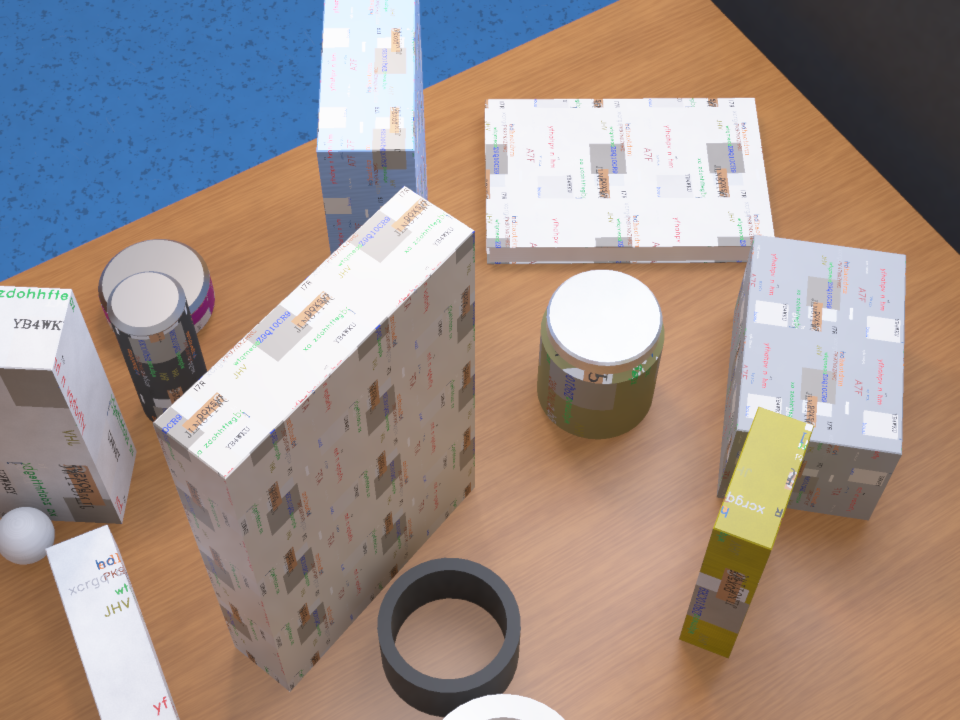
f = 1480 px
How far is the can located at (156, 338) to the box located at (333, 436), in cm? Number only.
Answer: 23.4
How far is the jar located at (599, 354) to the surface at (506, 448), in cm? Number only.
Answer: 12.2
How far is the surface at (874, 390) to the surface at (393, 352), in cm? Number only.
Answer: 36.7
